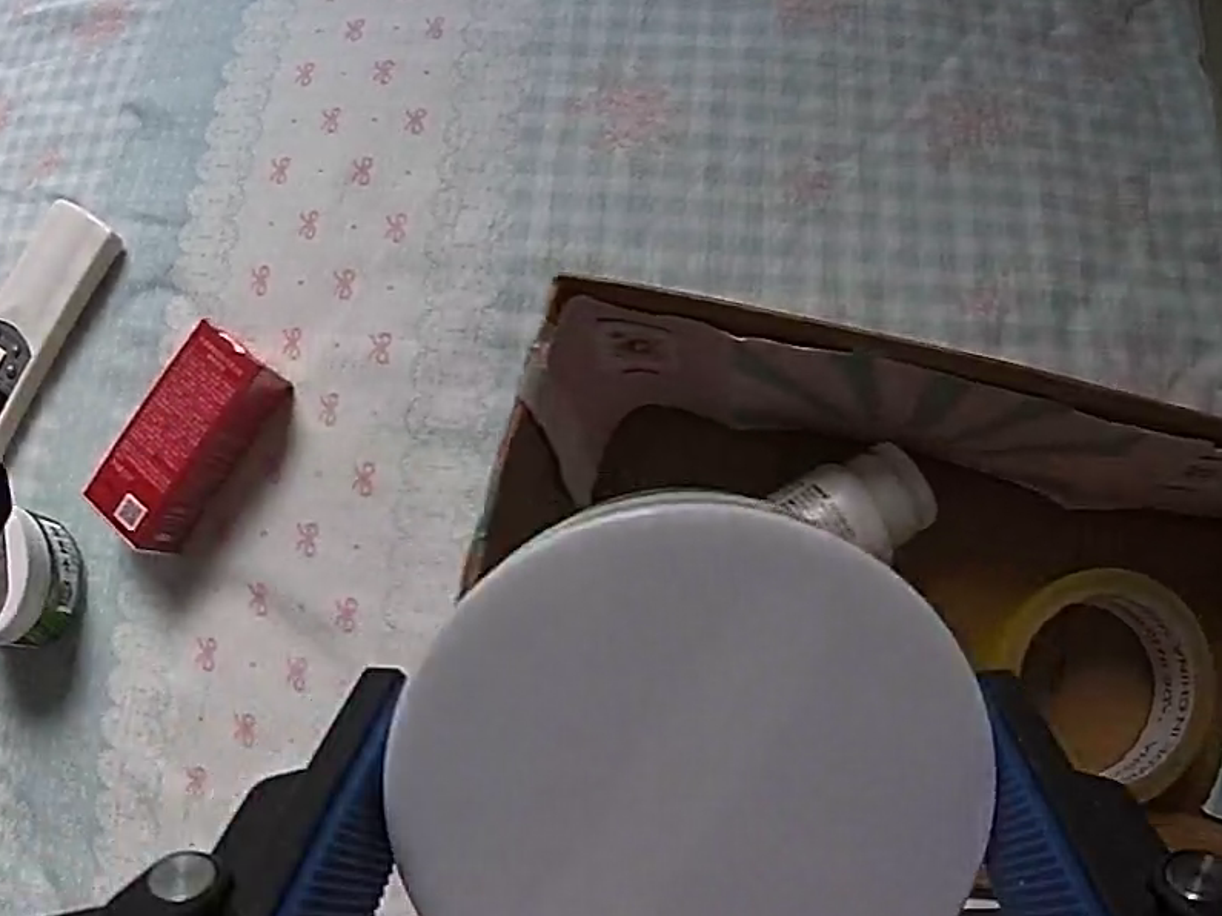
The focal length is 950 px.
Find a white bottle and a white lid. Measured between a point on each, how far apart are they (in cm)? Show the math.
White bottle: pixel (860, 498), depth: about 34.8 cm
White lid: pixel (689, 773), depth: about 9.4 cm
Gap across the image: about 6.8 cm
Depth gap = 34.8 - 9.4 = 25.4 cm
Straight-line distance = sqrt(gap across the image^2 + depth gap^2) = sqrt(6.8^2 + 25.4^2) = 26.3 cm
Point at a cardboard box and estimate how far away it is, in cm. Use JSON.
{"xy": [989, 381], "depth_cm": 31.1}
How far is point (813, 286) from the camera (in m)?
0.42
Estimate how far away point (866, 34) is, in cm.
45.1
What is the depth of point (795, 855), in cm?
9.4
